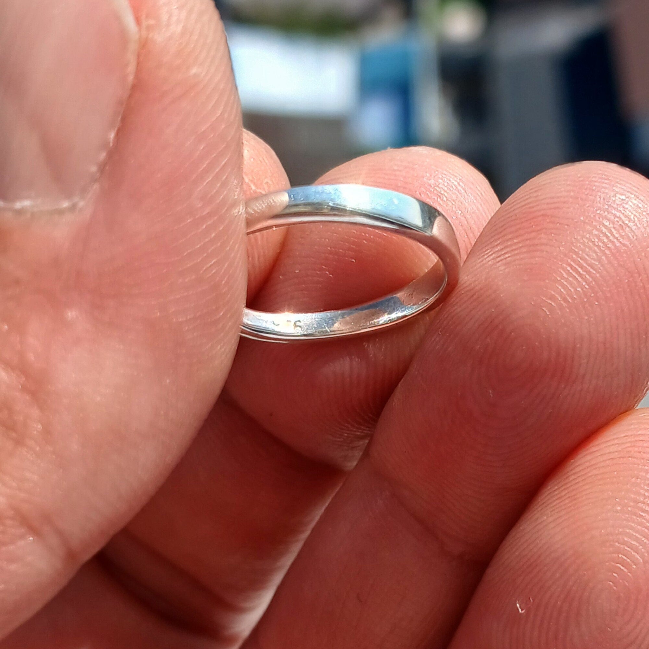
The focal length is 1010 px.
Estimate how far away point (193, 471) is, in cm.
8.4
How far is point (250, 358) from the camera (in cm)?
7.9
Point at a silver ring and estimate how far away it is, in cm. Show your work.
Location: (367, 215)
Opposite edges: (244, 311), (457, 242)
Size in pixels = √((457 - 244)² + (311 - 242)²) = 224 px
Physical size ≈ 1.6 cm
Depth = focal length · physical size / size in pixels = 1010 · 1.6 / 224 = 7.2 cm
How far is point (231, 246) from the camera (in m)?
0.070
